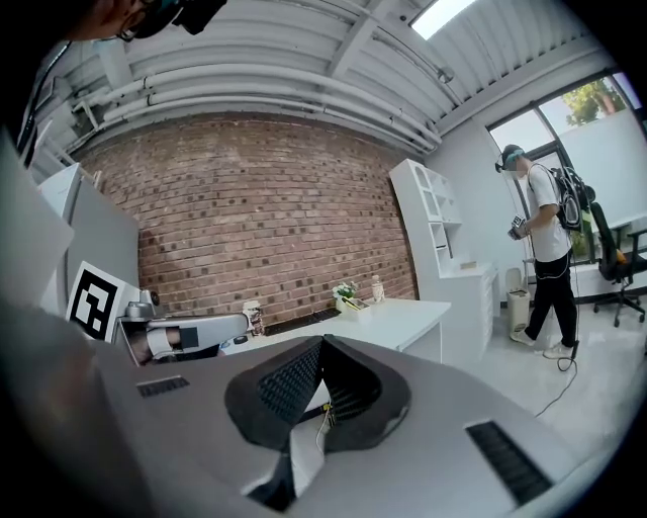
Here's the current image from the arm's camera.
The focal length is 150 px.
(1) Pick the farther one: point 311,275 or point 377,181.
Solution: point 377,181
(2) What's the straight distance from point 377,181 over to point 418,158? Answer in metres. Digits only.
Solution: 1.369
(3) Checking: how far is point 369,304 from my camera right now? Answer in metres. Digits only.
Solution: 0.976
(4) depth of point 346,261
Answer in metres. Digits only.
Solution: 1.129
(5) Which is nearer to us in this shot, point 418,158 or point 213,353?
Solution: point 213,353
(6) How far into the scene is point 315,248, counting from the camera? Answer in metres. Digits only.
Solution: 1.046
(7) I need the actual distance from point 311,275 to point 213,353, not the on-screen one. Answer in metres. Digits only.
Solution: 0.863
